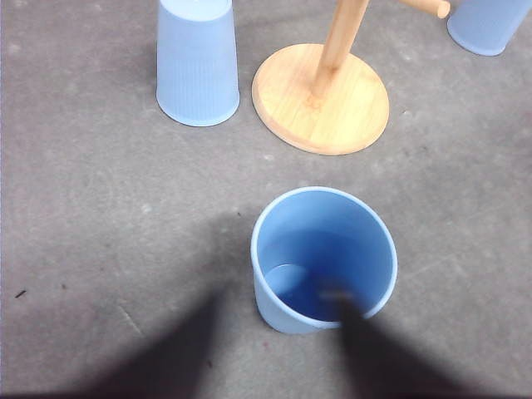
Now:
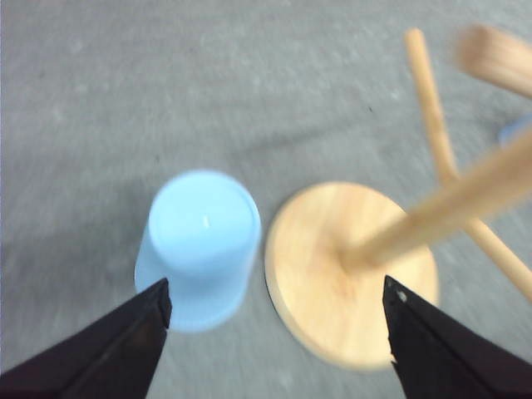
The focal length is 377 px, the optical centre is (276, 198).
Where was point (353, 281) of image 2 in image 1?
[320, 99]
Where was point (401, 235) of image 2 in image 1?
[335, 17]
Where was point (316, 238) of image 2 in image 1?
[290, 74]
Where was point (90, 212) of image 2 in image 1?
[123, 57]
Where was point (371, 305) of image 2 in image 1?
[333, 112]
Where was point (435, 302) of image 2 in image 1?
[385, 116]
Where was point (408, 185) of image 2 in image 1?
[366, 52]
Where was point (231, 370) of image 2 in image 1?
[228, 150]
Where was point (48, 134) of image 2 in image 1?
[93, 14]
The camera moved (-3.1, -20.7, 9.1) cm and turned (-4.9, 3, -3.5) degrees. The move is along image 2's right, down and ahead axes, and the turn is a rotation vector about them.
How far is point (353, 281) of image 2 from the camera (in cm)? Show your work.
Match in image 1: (320, 99)
Lens distortion: small
Without the rotation = (320, 99) rotated by (4.9, -3, 3.5) degrees = (308, 67)
Shift in y = 67 - 281 = -214 px
Pixels from centre = 67 - 198 = -131 px
Depth = (focal length * move down - pixels from centre * move ahead) / shift = (377 * (-20.7) - (-131) * 9.1) / (-214) = (-7803.9 - (-1192.1)) / (-214) = -6611.8 / (-214) = 30.9 cm
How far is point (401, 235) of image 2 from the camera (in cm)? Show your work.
Match in image 1: (335, 17)
Lens distortion: small
Without the rotation = (335, 17) rotated by (4.9, -3, 3.5) degrees = (329, -19)
Shift in y = -19 - 235 = -254 px
Pixels from centre = -19 - 198 = -217 px
Depth = (focal length * move down - pixels from centre * move ahead) / shift = (377 * (-20.7) - (-217) * 9.1) / (-254) = (-7803.9 - (-1974.7)) / (-254) = -5829.2 / (-254) = 22.9 cm
